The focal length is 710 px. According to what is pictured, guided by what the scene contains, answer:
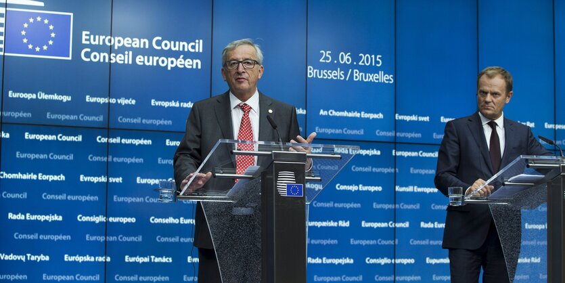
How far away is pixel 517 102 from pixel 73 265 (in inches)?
178

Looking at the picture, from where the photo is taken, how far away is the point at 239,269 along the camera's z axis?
2.91 metres

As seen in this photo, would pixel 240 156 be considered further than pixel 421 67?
No

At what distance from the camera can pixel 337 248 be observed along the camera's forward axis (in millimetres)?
6574

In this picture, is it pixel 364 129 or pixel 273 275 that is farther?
pixel 364 129

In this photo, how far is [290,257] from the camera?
265cm

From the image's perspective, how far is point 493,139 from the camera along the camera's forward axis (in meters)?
4.15

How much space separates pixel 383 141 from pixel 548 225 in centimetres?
382

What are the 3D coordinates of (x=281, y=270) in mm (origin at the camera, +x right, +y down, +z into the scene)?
(-5, 476, 2631)

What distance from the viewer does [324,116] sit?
6641mm

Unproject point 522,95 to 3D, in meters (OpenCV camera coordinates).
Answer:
(2.42, -0.47, 7.19)

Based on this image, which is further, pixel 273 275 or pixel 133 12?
pixel 133 12

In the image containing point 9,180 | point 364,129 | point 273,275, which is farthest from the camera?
point 364,129

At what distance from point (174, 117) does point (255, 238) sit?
346 cm

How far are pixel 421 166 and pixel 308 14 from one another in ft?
6.00

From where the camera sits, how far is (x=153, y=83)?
6168mm

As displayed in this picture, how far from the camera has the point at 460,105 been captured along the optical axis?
7.06 metres

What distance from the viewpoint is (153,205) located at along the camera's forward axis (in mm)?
6074

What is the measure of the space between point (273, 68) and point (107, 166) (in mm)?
1727

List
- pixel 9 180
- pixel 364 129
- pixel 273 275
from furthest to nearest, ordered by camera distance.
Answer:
pixel 364 129
pixel 9 180
pixel 273 275

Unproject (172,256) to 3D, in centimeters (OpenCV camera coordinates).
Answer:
(-94, 98, 609)

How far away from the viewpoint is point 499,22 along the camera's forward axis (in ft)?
23.8

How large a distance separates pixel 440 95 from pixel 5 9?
13.3ft
